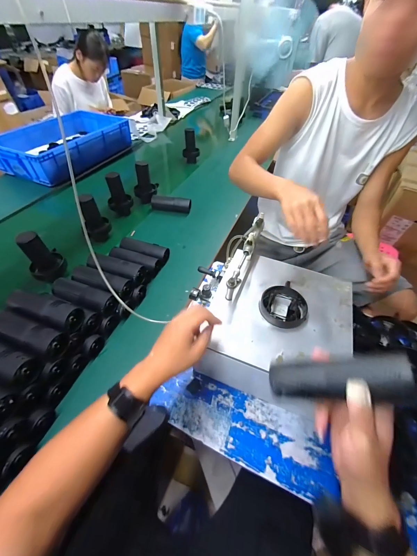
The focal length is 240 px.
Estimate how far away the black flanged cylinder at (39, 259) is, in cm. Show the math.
Opposite edges: (19, 233), (62, 277)
Actual size: about 17.9 cm
Size in the image = sqrt((62 - 19)^2 + (277 - 233)^2) = 62 px
Distance = focal length * actual size / size in the image = 240 * 17.9 / 62 = 69.3 cm
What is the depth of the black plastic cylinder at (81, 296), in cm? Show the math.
Opposite edges: (52, 284), (117, 307)
Actual size: about 17.4 cm
Size in the image = sqrt((117 - 52)^2 + (307 - 284)^2) = 69 px
Distance = focal length * actual size / size in the image = 240 * 17.4 / 69 = 60.5 cm
